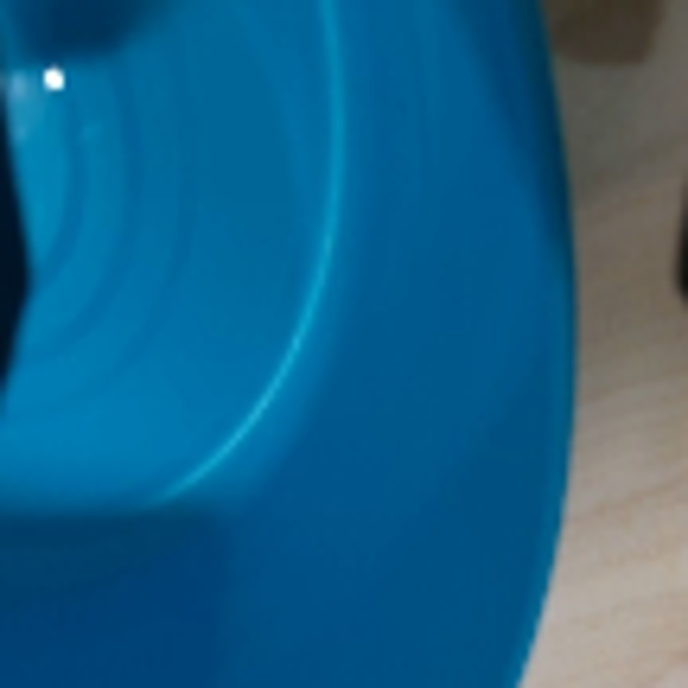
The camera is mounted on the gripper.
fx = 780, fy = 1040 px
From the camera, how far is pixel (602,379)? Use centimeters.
11.3
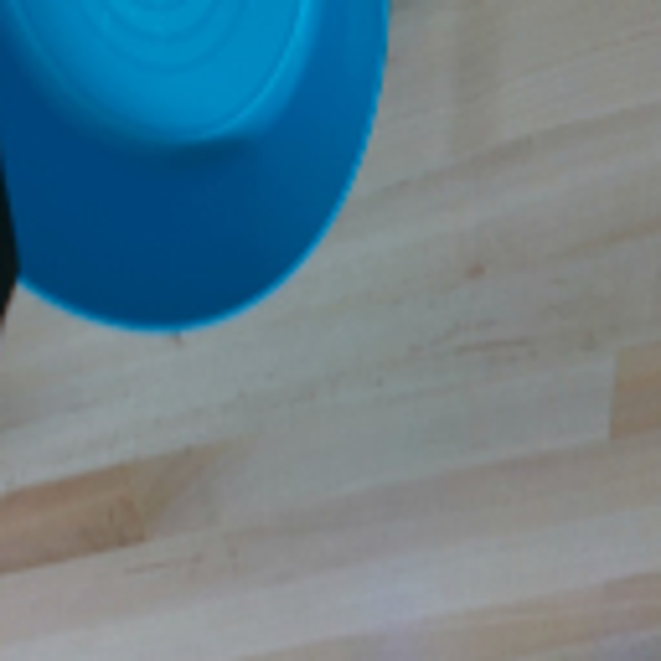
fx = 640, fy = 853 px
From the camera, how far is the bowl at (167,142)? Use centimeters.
19.6
